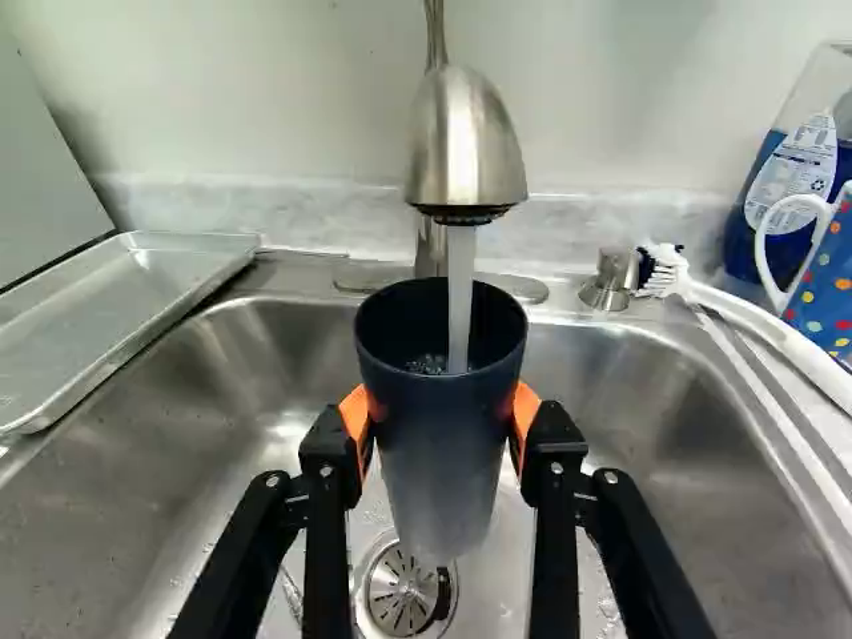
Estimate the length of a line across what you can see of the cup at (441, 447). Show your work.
Real span ≈ 16.3 cm
Endpoints: (441, 278), (441, 563)
Span in pixels = 563 − 278 = 285 px
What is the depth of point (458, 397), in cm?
11.5
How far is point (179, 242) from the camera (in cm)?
45.8
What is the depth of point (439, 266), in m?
0.335
